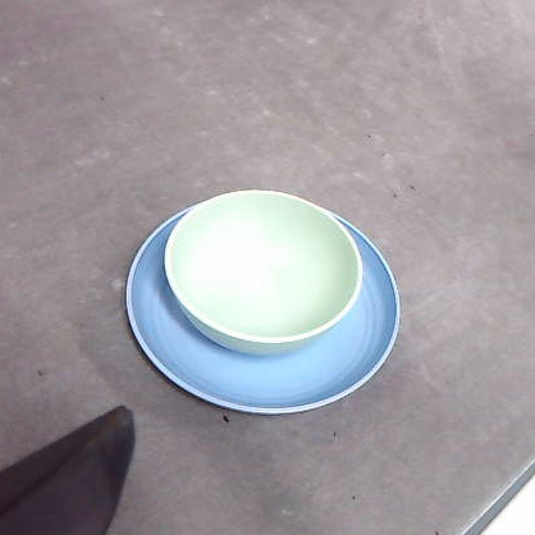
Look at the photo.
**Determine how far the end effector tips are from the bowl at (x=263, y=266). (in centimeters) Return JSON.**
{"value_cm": 34.6}

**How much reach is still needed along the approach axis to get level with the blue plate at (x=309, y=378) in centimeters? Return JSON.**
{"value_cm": 25.8}

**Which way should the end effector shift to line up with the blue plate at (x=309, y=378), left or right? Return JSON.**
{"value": "left"}

